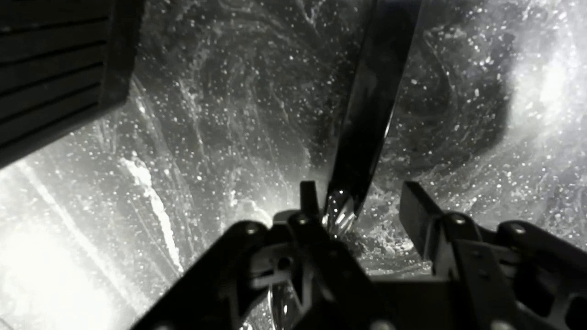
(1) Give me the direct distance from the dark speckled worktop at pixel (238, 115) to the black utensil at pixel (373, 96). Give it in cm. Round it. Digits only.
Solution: 7
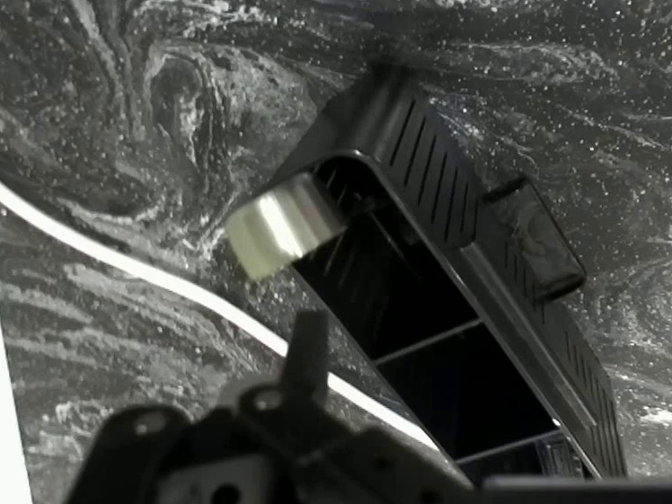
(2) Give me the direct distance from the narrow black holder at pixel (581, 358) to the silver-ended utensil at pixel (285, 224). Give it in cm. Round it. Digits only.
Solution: 21
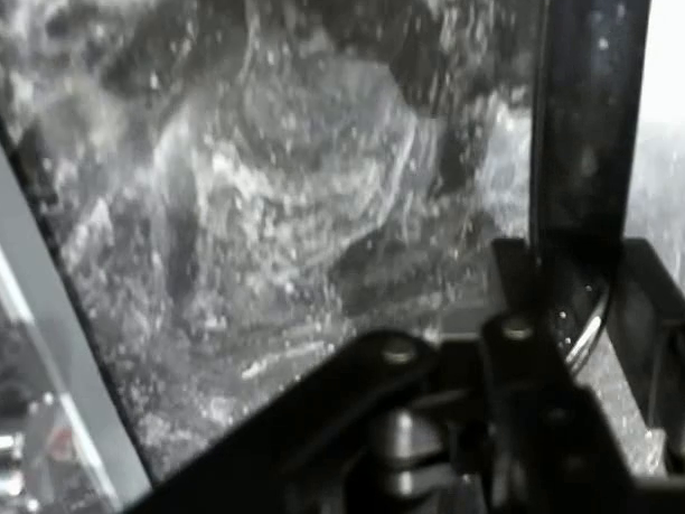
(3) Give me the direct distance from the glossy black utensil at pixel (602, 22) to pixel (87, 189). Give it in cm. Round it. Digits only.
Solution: 15
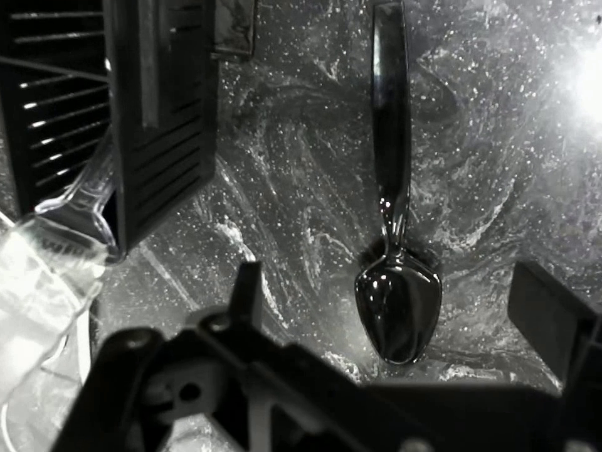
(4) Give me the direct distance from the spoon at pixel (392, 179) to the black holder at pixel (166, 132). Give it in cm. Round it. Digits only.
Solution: 14
